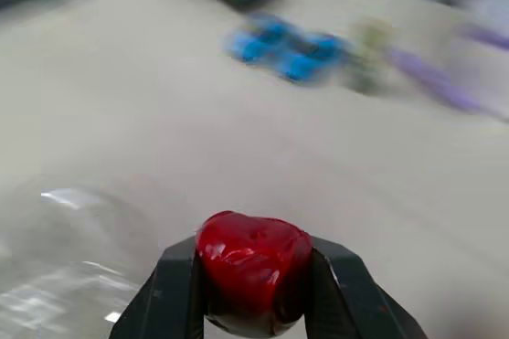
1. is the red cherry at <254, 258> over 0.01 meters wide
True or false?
True
